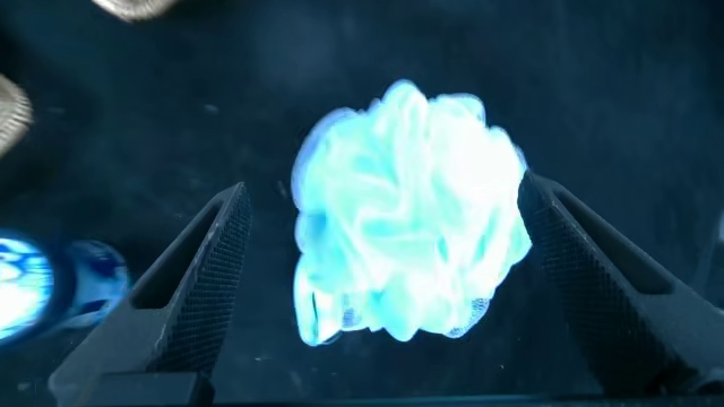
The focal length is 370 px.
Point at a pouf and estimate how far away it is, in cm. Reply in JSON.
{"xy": [408, 226], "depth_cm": 15.9}
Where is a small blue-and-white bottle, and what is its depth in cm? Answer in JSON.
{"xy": [46, 282], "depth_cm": 14.5}
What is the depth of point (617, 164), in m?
0.316
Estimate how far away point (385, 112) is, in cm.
18.2
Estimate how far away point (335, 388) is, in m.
0.232
